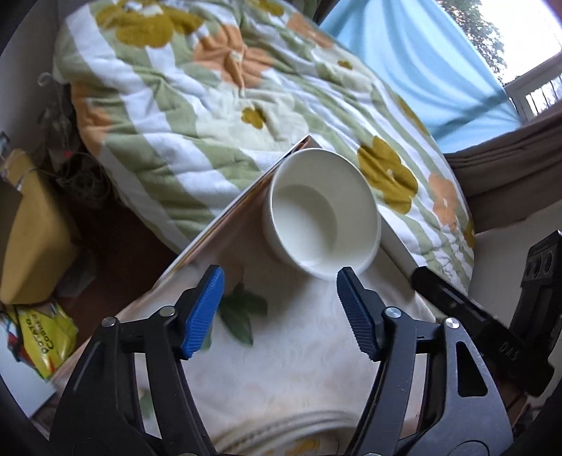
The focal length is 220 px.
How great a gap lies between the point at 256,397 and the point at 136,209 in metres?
0.425

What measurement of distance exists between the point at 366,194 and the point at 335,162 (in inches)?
1.64

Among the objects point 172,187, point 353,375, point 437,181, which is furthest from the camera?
point 437,181

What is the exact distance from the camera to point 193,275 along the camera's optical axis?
0.516 ft

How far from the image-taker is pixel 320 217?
0.721 ft

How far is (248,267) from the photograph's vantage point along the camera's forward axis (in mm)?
181

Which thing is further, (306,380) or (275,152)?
(275,152)

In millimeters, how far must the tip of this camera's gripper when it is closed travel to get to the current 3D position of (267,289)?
61

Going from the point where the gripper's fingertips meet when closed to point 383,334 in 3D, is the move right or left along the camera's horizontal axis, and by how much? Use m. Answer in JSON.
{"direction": "right", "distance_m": 0.039}

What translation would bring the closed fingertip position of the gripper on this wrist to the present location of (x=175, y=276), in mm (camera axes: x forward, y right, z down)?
(16, -80, 11)

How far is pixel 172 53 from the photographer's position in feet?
1.194

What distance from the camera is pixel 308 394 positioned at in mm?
166

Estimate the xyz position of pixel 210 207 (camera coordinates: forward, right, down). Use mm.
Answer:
(388, -131, -17)

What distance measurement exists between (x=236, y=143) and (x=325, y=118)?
0.899 ft

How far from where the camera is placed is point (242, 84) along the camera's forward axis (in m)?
0.474

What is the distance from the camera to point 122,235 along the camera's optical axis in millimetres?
670

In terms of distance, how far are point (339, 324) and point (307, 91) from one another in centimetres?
59.8

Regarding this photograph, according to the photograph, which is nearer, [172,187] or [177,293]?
[177,293]

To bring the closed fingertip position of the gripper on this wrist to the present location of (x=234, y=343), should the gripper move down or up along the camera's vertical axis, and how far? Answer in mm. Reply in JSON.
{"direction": "down", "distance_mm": 72}

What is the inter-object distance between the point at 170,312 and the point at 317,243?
162mm

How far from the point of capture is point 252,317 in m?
0.170

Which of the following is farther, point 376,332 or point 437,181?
point 437,181

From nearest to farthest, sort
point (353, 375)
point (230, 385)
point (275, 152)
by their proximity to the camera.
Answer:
point (230, 385) → point (353, 375) → point (275, 152)

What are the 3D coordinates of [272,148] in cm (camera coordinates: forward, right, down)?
(45.9, -1.8, -14.8)

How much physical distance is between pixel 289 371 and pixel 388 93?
988 millimetres

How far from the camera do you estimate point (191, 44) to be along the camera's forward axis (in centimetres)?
39.3

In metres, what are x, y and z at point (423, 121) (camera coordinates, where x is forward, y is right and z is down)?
(1.034, 0.887, -0.588)
